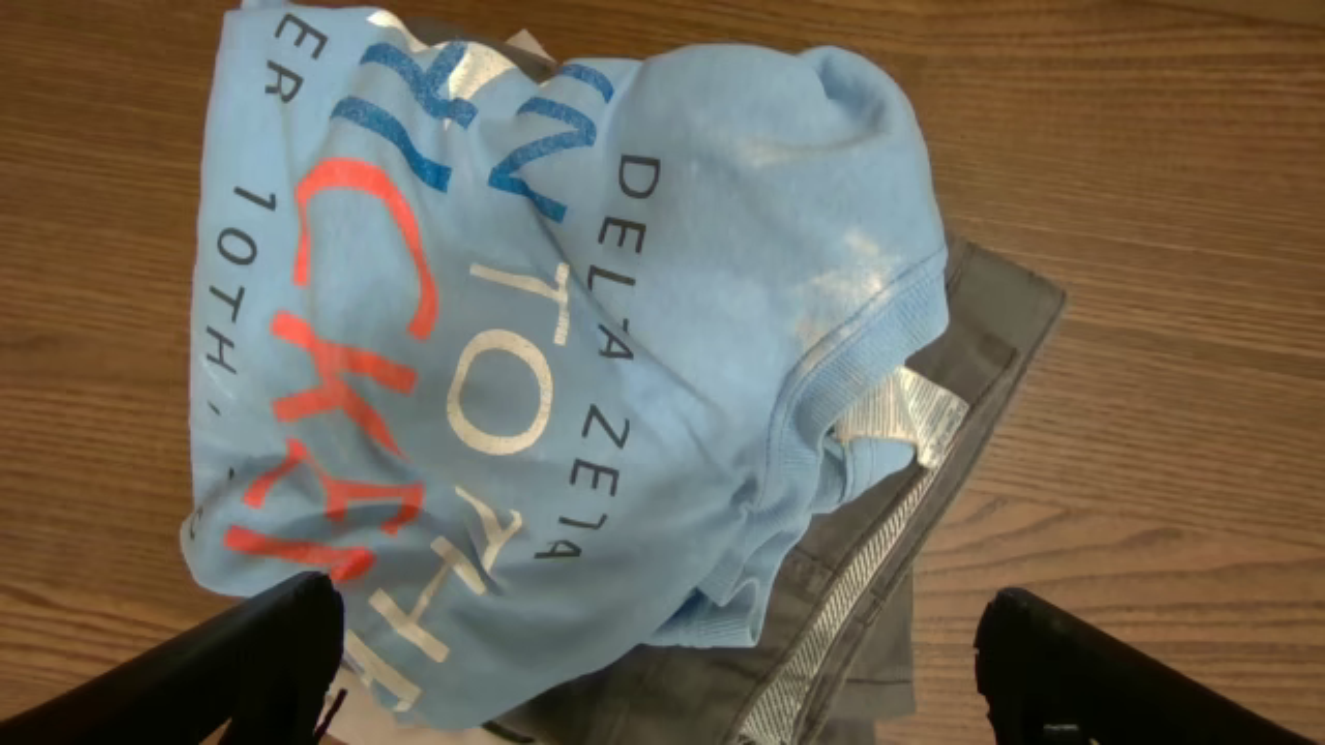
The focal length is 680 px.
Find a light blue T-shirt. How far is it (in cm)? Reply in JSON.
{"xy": [564, 288], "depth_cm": 19.6}
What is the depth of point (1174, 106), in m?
0.330
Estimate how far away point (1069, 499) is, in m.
0.319
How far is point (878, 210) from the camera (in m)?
0.184
